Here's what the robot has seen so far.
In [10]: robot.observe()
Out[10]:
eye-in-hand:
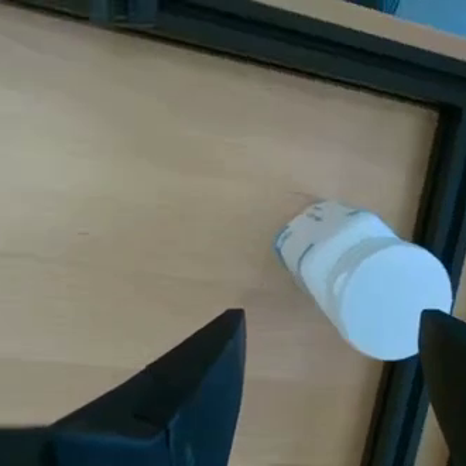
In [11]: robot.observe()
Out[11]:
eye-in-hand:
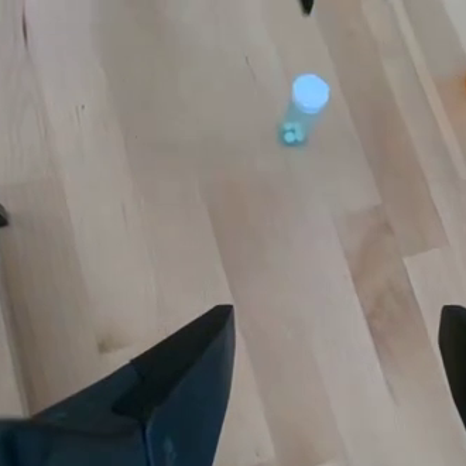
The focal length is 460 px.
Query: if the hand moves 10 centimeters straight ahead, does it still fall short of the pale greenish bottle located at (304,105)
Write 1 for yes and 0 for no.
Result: 1
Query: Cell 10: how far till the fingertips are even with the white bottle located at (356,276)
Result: Close to 4.0 centimeters.
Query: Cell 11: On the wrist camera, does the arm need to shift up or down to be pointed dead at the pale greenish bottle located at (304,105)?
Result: Move the hand up.
